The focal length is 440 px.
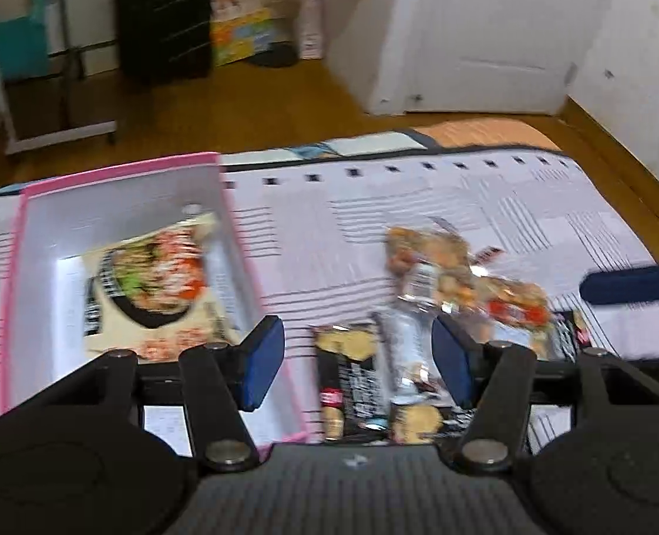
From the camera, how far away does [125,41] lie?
1211 millimetres

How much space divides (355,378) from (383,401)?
1.26 inches

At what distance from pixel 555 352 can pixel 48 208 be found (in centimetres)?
49.7

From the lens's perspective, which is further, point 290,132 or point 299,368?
point 290,132

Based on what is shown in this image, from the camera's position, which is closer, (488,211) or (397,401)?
(397,401)

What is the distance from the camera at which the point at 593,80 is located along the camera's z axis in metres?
1.490

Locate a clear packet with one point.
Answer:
(410, 330)

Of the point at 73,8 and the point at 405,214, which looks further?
the point at 73,8

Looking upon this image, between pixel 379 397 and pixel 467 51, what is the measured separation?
4.485ft

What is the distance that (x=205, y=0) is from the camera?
1225 millimetres

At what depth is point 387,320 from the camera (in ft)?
1.310

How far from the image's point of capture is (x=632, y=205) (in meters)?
1.379

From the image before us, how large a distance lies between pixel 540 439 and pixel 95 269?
43.6cm

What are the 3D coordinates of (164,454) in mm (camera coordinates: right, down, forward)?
(-25, 29, 60)

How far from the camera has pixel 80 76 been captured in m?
1.369

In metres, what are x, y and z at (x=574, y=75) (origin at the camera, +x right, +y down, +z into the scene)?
(1.063, -0.815, 1.554)

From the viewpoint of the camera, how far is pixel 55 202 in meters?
0.356

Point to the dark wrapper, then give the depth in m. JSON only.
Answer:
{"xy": [348, 377], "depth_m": 0.362}

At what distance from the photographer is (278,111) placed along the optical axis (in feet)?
4.535
